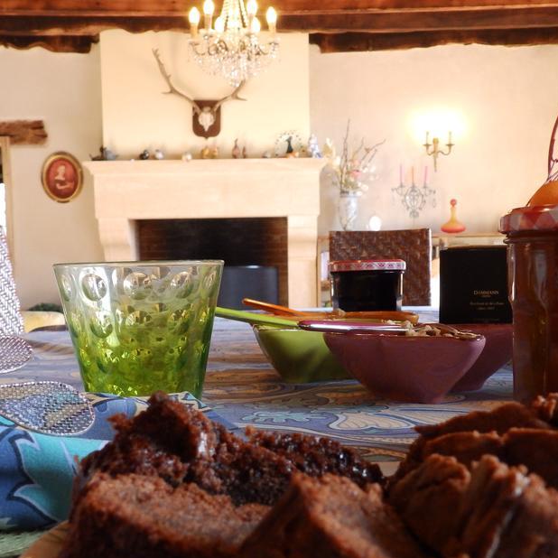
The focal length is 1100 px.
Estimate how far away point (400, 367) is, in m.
0.574
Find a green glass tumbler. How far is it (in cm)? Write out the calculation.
Location: (141, 322)
Edge pixels: (65, 315), (211, 329)
Size in the image = √((211 − 65)² + (329 − 315)²) = 147 px
Physical size ≈ 7.4 cm
Depth = focal length × physical size ÷ size in the image = 1100 × 7.4 ÷ 147 = 55.4 cm
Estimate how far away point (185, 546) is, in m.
0.319
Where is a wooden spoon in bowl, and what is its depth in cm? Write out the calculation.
Location: (331, 313)
Edge pixels: (241, 301), (418, 319)
Size in the image = √((418 − 241)² + (319 − 301)²) = 178 px
Physical size ≈ 11.2 cm
Depth = focal length × physical size ÷ size in the image = 1100 × 11.2 ÷ 178 = 69.2 cm
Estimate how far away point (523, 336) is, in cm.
53.1
